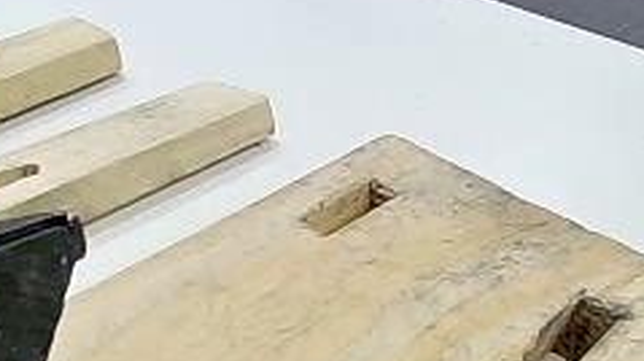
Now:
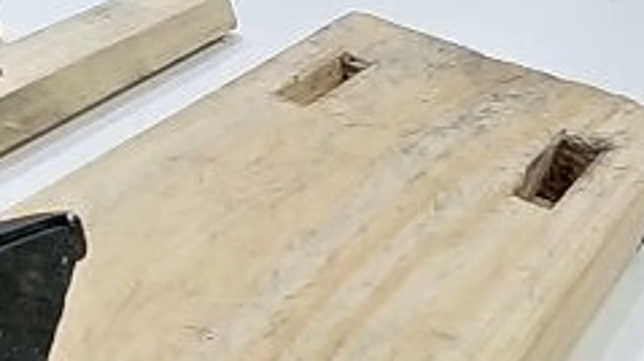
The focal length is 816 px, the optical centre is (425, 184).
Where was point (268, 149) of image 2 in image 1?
[282, 282]
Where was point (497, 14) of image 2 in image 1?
[533, 141]
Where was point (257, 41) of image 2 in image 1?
[292, 149]
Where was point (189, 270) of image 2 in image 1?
out of view
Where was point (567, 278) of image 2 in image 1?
out of view
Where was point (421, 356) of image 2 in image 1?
out of view
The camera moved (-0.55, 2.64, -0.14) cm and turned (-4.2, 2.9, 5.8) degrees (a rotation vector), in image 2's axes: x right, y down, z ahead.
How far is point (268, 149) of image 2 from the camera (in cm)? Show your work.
Match in image 1: (282, 282)
Lens distortion: small
Without the rotation = (282, 282) rotated by (4.2, -2.9, -5.8) degrees = (248, 239)
Parallax in y = 239 - 149 = 90 px
Pixels from centre = 239 - 184 = 55 px
Depth = (focal length * move down - pixels from centre * move ahead) / parallax = (816 * 2.64 - 55 * (-0.14)) / 90 = (2154.24 - (-7.7)) / 90 = 2161.94 / 90 = 24.0 cm
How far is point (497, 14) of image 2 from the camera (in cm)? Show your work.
Match in image 1: (533, 141)
Lens distortion: small
Without the rotation = (533, 141) rotated by (4.2, -2.9, -5.8) degrees = (484, 72)
Parallax in y = 72 - 14 = 58 px
Pixels from centre = 72 - 184 = -112 px
Depth = (focal length * move down - pixels from centre * move ahead) / parallax = (816 * 2.64 - (-112) * (-0.14)) / 58 = (2154.24 - 15.68) / 58 = 2138.56 / 58 = 36.9 cm
